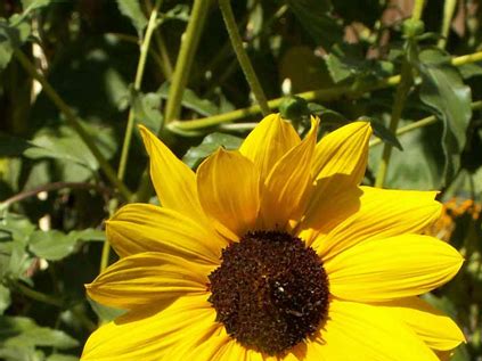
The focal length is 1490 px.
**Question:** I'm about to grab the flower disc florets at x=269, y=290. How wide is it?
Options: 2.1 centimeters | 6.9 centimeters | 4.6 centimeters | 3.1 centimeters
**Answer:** 3.1 centimeters

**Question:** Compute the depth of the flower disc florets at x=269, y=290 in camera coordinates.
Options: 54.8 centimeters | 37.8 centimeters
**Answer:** 37.8 centimeters

